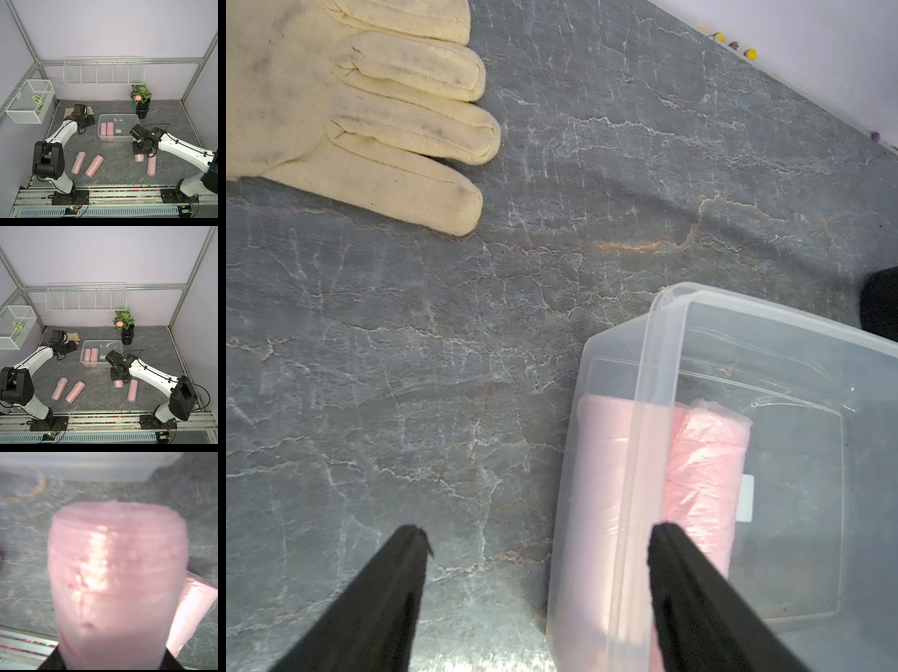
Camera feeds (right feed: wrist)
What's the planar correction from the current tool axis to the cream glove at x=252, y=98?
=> Left by 13.1 centimeters, up by 10.0 centimeters
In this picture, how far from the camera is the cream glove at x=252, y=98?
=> ~17.7 centimeters
